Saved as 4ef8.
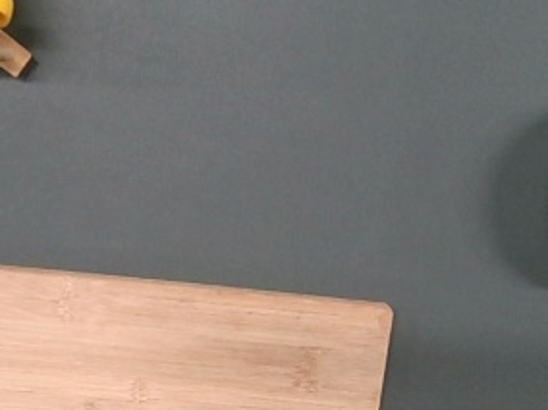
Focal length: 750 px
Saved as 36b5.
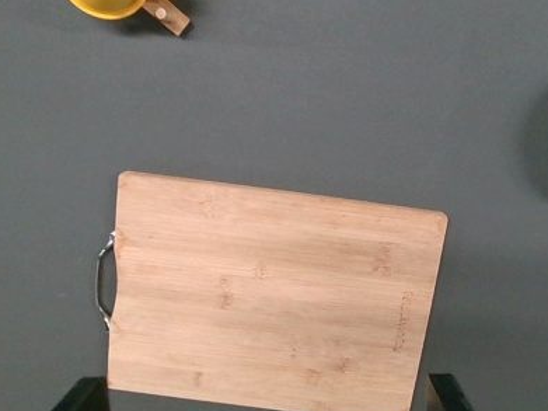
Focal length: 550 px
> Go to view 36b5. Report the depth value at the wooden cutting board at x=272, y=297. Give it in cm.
56.1 centimeters.
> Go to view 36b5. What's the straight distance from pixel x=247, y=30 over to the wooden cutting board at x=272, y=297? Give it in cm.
26.6 centimeters.
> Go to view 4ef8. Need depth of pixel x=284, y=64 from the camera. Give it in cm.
53.8 centimeters.
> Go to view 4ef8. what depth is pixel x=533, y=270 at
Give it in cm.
56.7 centimeters.
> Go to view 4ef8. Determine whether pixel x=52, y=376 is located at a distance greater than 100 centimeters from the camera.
No.
